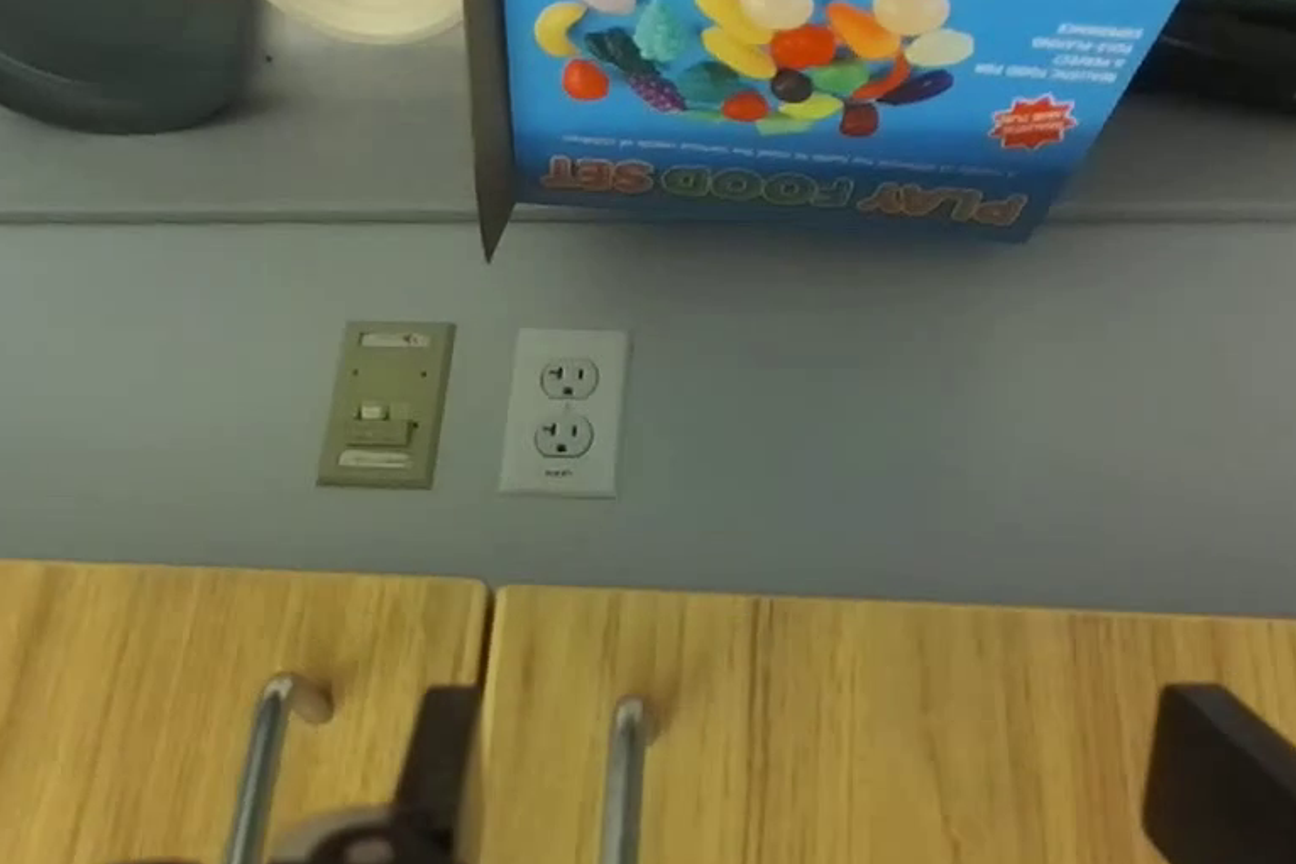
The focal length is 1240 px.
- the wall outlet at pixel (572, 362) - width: 7 cm
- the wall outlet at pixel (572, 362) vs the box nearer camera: The box
